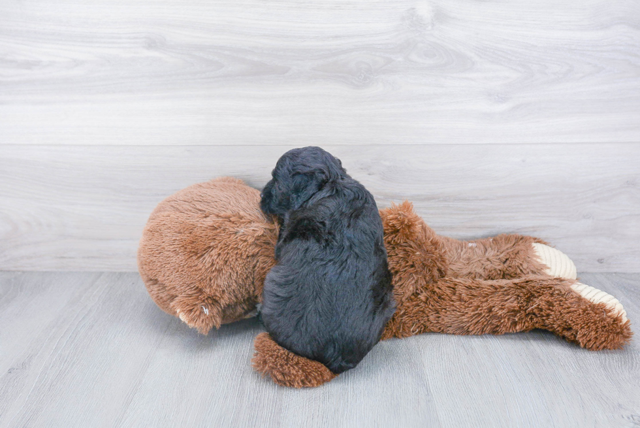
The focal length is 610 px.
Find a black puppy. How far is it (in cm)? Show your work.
Location: (324, 263)
Endpoints: (311, 147), (338, 372)
Span in the image = sqrt((338 - 311)**2 + (372 - 147)**2) = 227 px
Actual span ~ 24.3 cm
Depth = focal length * actual span / span in the image = 610 * 24.3 / 227 = 65.3 cm
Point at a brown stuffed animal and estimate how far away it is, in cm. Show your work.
Location: (424, 267)
Endpoints: (138, 251), (624, 310)
Span in the image = sqrt((624 - 138)**2 + (310 - 251)**2) = 490 px
Actual span ~ 58.4 cm
Depth = focal length * actual span / span in the image = 610 * 58.4 / 490 = 72.7 cm
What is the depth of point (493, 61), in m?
0.78
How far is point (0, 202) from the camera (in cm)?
87.0
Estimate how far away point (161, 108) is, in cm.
81.0
